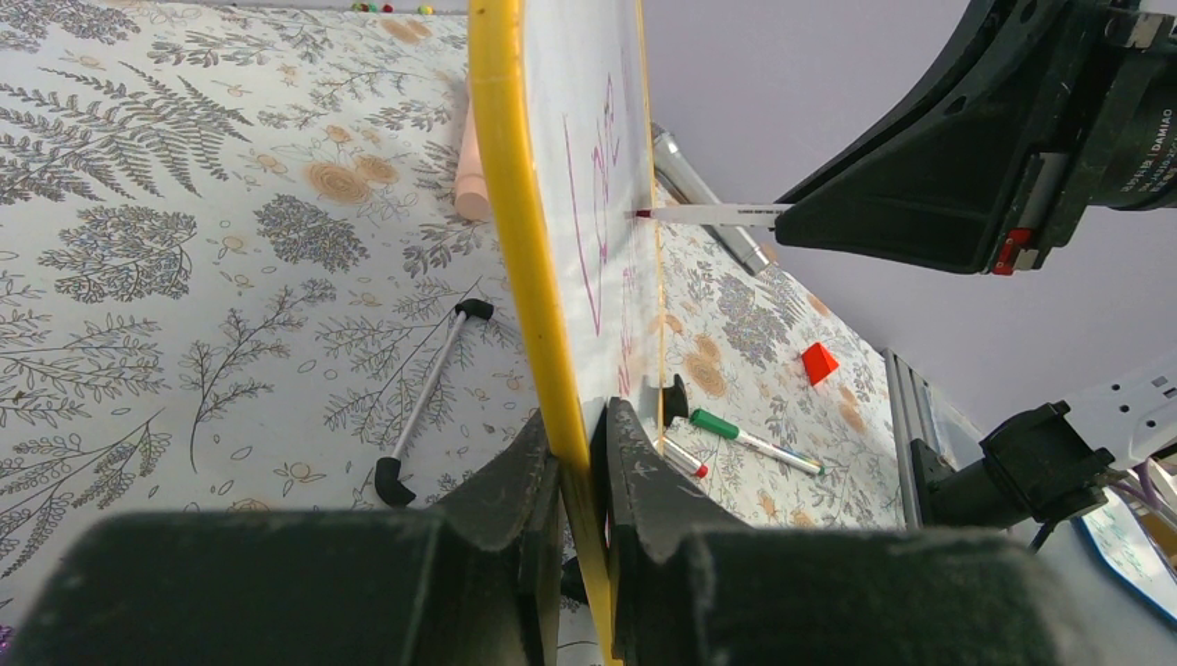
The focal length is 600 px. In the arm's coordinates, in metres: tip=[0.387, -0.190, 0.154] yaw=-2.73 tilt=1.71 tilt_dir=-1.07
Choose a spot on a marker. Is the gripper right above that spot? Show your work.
Marker: pixel (704, 419)
Going straight down, the gripper lands at: (582, 414)
Error right in the picture ≈ 0.193 m
Error up in the picture ≈ 0.197 m
Picture right, in the arm's axes = (cos(yaw), sin(yaw)) = (cos(-2.73), sin(-2.73)) = (-0.916, -0.400)
Picture up, in the arm's axes = (-sin(yaw), cos(yaw)) = (0.400, -0.916)
Move = error right × picture right + error up × picture up = 0.193 × (-0.916, -0.400) + 0.197 × (0.400, -0.916) = (-0.098, -0.258) m
Target = tip + move = (0.387, -0.190) + (-0.098, -0.258) = (0.289, -0.448) m
Distance to move = √((-0.098)² + (-0.258)²) = 0.276 m
Lined up (within 0.02 m)? 0.276 ≥ 0.02, so no
